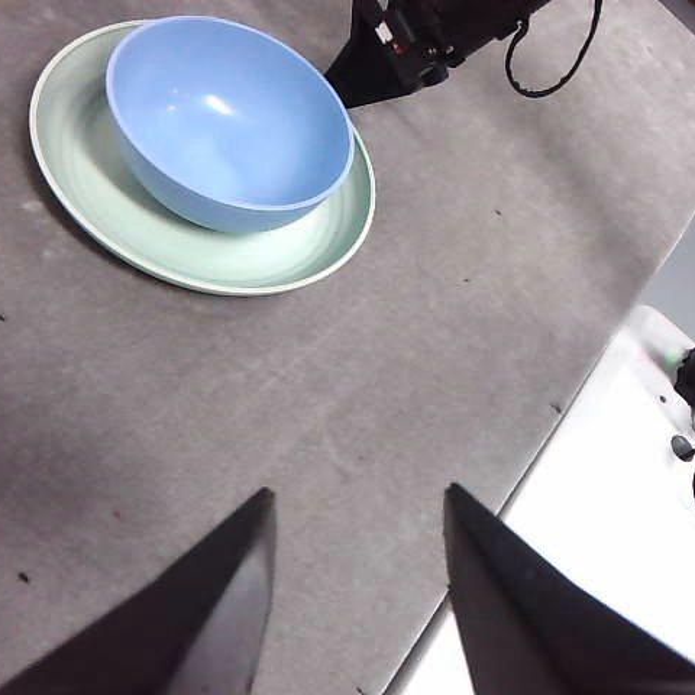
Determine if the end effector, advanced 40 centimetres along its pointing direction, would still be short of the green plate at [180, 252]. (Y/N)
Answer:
N
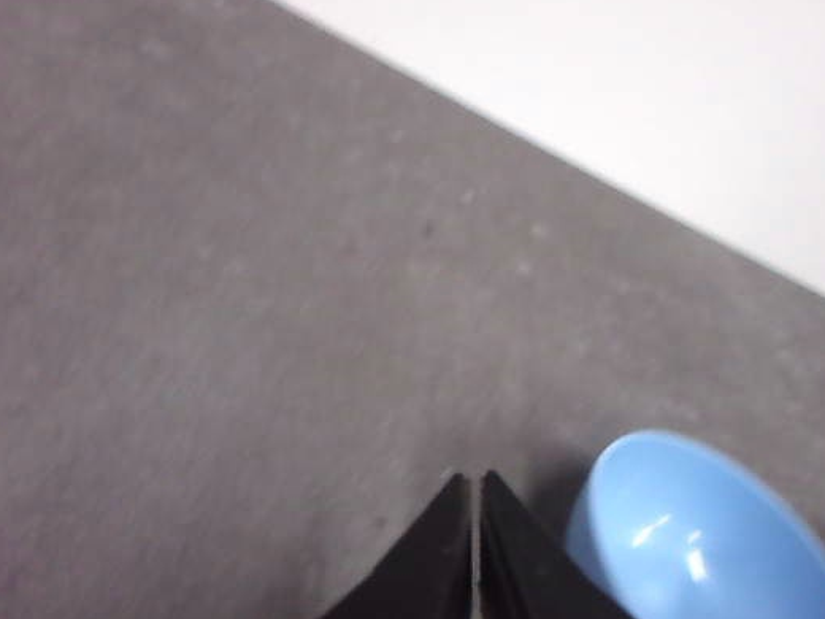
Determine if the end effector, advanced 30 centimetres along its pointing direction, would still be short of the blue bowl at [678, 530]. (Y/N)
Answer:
N
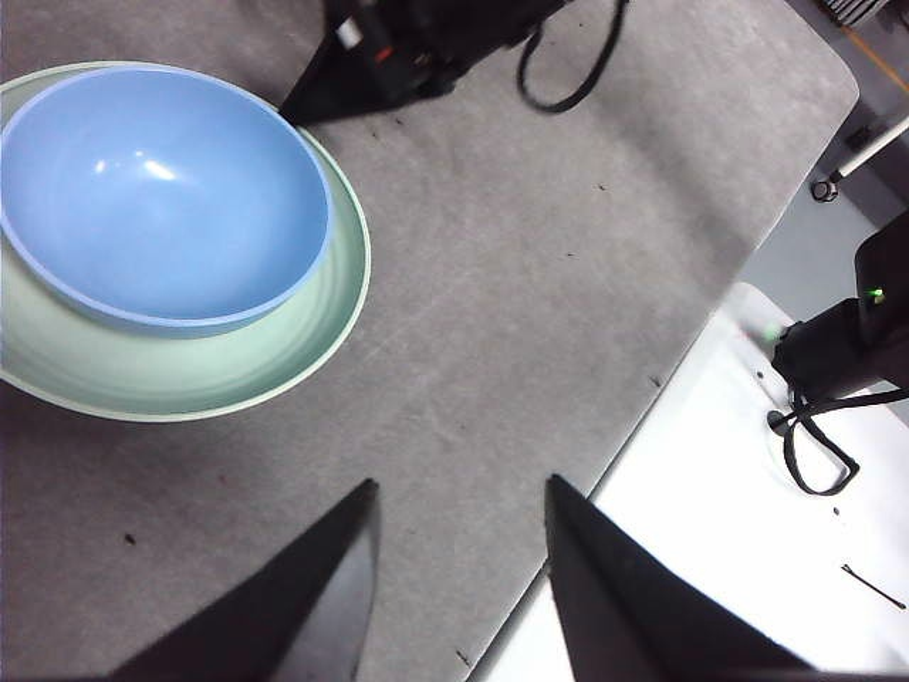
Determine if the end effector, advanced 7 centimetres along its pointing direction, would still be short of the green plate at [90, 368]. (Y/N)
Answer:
Y
